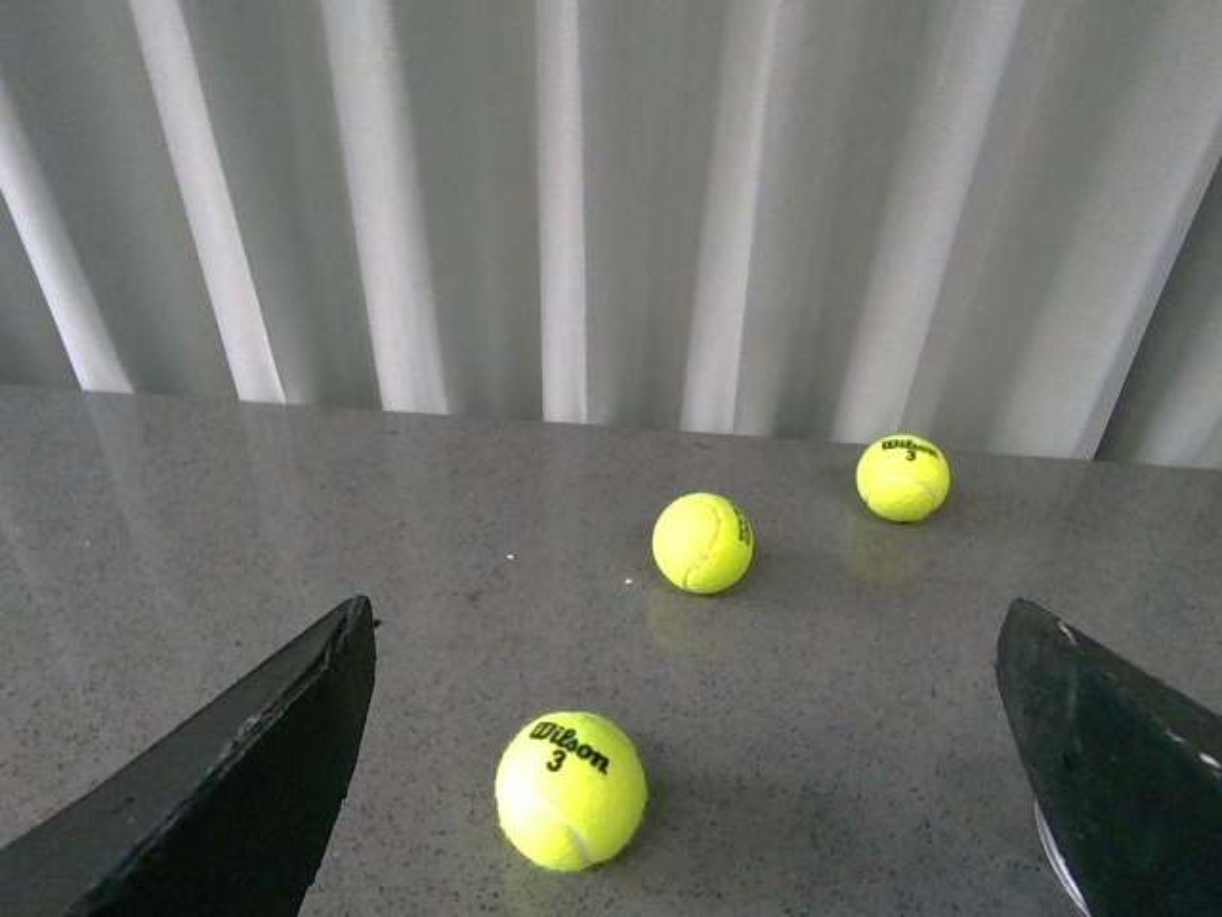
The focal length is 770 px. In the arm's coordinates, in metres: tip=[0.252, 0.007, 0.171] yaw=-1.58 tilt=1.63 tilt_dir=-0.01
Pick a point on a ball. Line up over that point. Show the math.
Ball: pixel (569, 774)
Where the gripper would land: below the image
Error right in the image: about -0.020 m
Error up in the image: about 0.153 m
Image right, in the arm's axes = (cos(yaw), sin(yaw)) = (cos(-1.58), sin(-1.58)) = (-0.009, -1.000)
Image up, in the arm's axes = (-sin(yaw), cos(yaw)) = (1.000, -0.009)
Move = error right * image right + error up * image up = -0.020 * (-0.009, -1.000) + 0.153 * (1.000, -0.009) = (0.153, 0.019) m
Goal = tip + move = (0.252, 0.007) + (0.153, 0.019) = (0.405, 0.026) m
Distance to move = sqrt(0.153^2 + 0.019^2) = 0.154 m
Lined up before the move (within 0.02 m)? 0.154 >= 0.02, so no
